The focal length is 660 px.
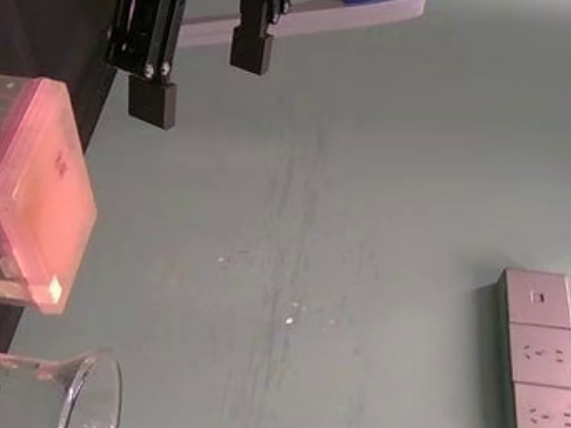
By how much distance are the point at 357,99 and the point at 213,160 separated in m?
0.279

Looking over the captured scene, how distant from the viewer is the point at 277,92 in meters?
1.134

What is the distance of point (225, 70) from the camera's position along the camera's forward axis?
1156mm

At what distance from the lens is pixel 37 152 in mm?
339

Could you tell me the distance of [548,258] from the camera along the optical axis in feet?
3.204

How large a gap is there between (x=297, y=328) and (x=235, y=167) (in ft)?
0.949

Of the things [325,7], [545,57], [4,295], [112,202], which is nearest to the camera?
[4,295]

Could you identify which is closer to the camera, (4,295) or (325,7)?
(4,295)

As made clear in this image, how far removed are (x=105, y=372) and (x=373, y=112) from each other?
101.3 cm

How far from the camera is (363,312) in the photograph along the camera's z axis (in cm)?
89.8

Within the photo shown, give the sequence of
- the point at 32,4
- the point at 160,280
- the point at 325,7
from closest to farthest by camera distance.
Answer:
the point at 32,4 < the point at 325,7 < the point at 160,280

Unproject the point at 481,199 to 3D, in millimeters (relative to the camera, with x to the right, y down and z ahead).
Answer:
(302, -21, 1034)

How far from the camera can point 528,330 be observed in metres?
0.868

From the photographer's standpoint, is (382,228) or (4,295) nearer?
(4,295)

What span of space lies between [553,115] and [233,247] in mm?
611

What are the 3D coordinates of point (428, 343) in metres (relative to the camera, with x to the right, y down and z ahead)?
(0.192, 0.175, 0.878)

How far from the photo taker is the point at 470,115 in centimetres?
114.1

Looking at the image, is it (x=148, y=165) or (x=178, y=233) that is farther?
(x=148, y=165)

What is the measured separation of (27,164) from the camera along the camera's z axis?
0.330 m

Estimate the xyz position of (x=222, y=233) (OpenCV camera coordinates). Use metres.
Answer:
(-0.093, 0.030, 0.954)

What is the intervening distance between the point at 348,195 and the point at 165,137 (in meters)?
0.305

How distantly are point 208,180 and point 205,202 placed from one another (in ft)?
0.136

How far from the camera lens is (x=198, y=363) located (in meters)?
0.831
